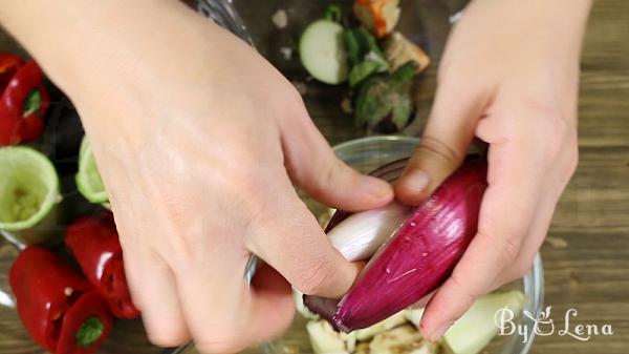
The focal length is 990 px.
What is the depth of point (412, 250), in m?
0.410
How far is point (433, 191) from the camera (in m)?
0.416
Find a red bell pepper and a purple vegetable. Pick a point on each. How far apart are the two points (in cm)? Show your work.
Red bell pepper: at (102, 261), depth ~ 52.7 cm
Purple vegetable: at (413, 254), depth ~ 41.0 cm
Offset across the image ~ 15.5 cm
Depth offset = 52.7 - 41.0 = 11.7 cm
Total distance = sqrt(offset across the image**2 + depth offset**2) = sqrt(15.5**2 + 11.7**2) = 19.4 cm
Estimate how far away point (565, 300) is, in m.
0.522
